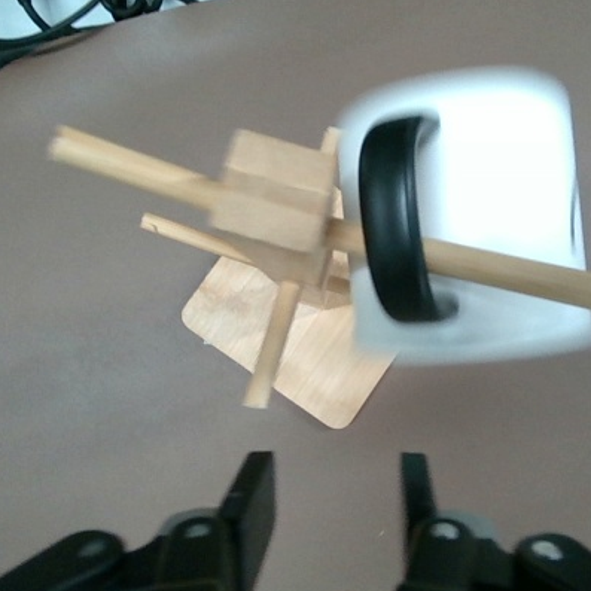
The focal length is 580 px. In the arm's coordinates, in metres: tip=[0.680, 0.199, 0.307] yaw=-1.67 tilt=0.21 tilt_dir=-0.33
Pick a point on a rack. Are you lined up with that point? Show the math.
Rack: at (282, 201)
Where the gripper would land: (342, 407)
Gap right in the image ≈ -0.010 m
Gap up in the image ≈ 0.078 m
Image right, in the arm's axes = (cos(yaw), sin(yaw)) = (cos(-1.67), sin(-1.67)) = (-0.099, -0.995)
Image up, in the arm's axes = (-sin(yaw), cos(yaw)) = (0.995, -0.099)
Move = gap right · image right + gap up · image up = -0.010 · (-0.099, -0.995) + 0.078 · (0.995, -0.099) = (0.079, 0.002) m
New position = tip + move = (0.680, 0.199) + (0.079, 0.002) = (0.759, 0.201) m
Distance to move = √(0.079² + 0.002²) = 0.079 m
Lined up (within 0.02 m)? 0.079 ≥ 0.02, so no
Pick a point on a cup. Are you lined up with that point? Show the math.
Cup: at (484, 204)
Where the gripper would land: (342, 407)
Gap right in the image ≈ 0.046 m
Gap up in the image ≈ 0.085 m
Image right, in the arm's axes = (cos(yaw), sin(yaw)) = (cos(-1.67), sin(-1.67)) = (-0.099, -0.995)
Image up, in the arm's axes = (-sin(yaw), cos(yaw)) = (0.995, -0.099)
Move = gap right · image right + gap up · image up = 0.046 · (-0.099, -0.995) + 0.085 · (0.995, -0.099) = (0.080, -0.054) m
New position = tip + move = (0.680, 0.199) + (0.080, -0.054) = (0.760, 0.145) m
Distance to move = √(0.080² + (-0.054)²) = 0.097 m
Lined up (within 0.02 m)? 0.097 ≥ 0.02, so no
